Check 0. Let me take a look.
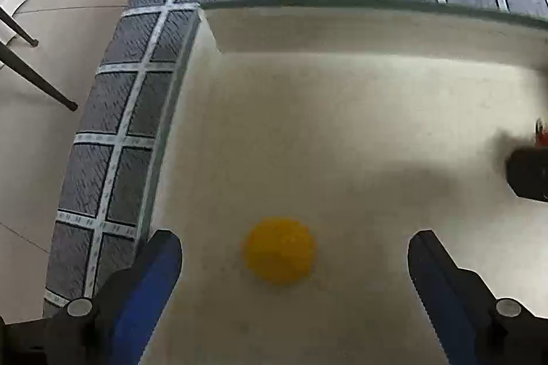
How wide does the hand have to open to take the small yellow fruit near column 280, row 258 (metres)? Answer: About 0.026 m
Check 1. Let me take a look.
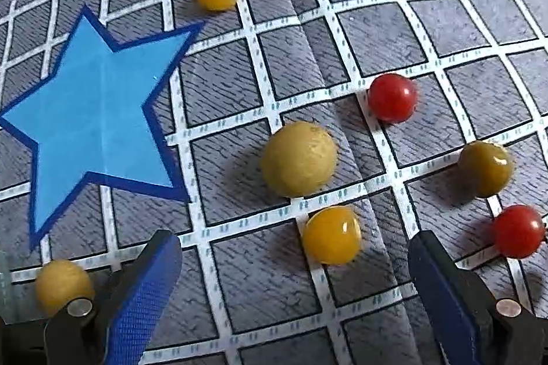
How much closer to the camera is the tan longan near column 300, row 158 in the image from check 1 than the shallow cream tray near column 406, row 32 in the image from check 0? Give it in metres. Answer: 0.032 m
